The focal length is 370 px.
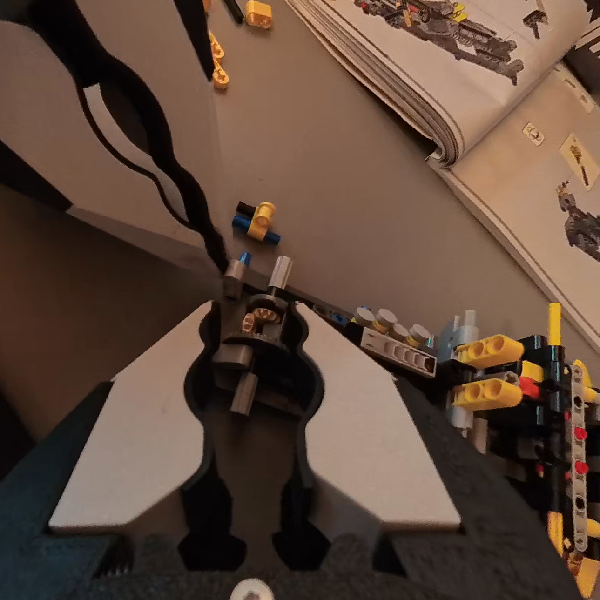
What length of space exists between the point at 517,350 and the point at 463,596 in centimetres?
9.7

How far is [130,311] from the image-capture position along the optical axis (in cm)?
14.7

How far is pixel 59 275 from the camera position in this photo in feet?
0.46

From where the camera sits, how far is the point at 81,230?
150mm

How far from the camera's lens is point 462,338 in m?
0.15

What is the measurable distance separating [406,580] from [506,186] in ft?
0.89

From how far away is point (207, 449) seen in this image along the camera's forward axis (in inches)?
2.81

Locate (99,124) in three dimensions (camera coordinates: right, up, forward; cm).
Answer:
(-9.2, 7.7, 17.0)

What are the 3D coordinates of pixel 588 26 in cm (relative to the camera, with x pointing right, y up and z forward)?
(21.6, 20.5, 34.6)

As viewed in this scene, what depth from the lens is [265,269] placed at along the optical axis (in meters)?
0.18

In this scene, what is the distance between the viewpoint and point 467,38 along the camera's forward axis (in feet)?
0.93

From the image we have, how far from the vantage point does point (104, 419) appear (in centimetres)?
7.6

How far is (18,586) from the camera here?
45 millimetres

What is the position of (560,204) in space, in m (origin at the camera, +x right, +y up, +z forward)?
(0.174, 0.061, 0.289)

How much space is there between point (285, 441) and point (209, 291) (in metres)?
0.07

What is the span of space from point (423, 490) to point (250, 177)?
166 mm
